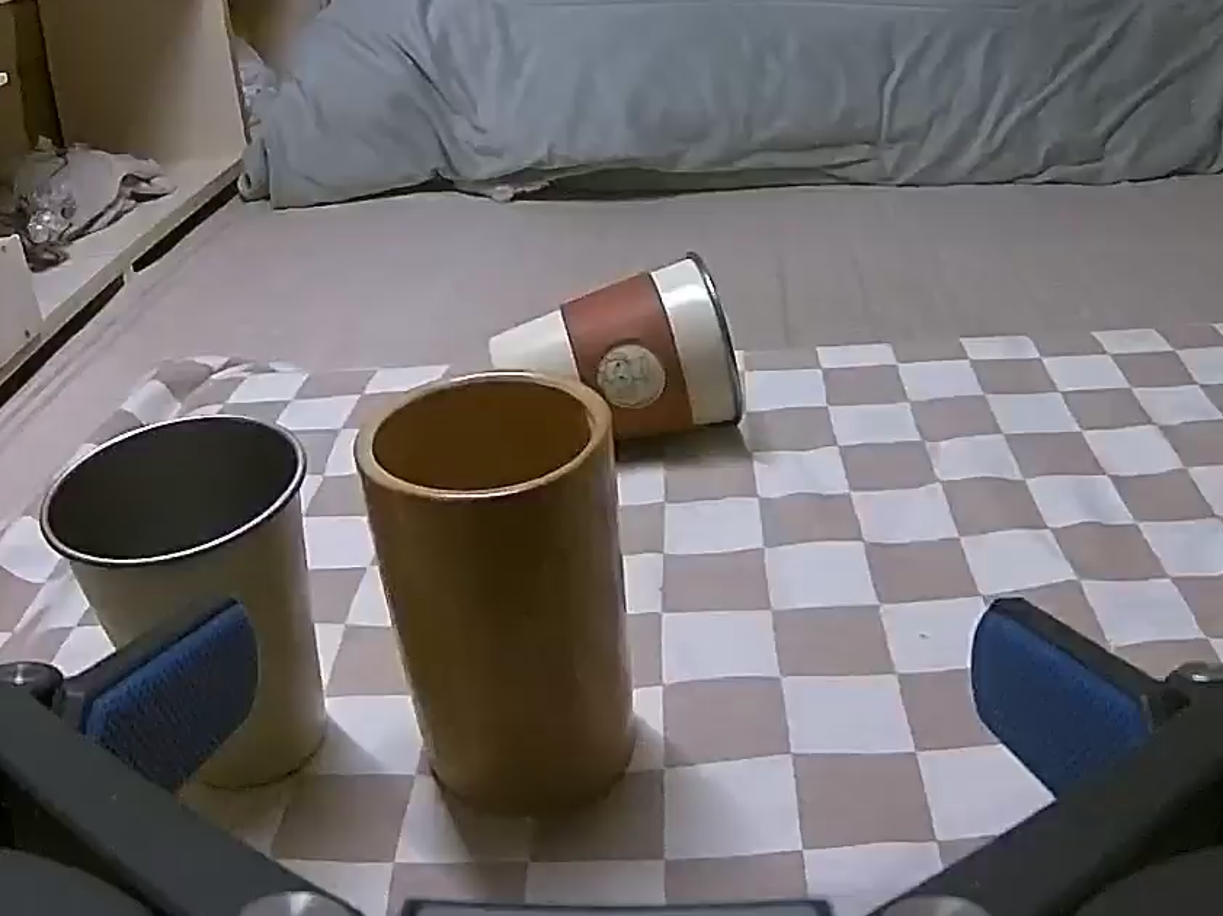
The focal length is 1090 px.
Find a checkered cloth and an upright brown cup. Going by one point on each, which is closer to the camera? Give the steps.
Checkered cloth: at (836, 544), depth ≈ 42.2 cm
Upright brown cup: at (505, 588), depth ≈ 27.3 cm
Comparison: 27.3 < 42.2
Closer: upright brown cup
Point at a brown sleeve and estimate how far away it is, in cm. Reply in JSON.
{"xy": [640, 348], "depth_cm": 47.6}
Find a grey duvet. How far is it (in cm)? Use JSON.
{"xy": [982, 21], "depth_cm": 108.6}
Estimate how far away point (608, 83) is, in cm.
107.2
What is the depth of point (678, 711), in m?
0.35
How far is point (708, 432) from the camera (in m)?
0.51
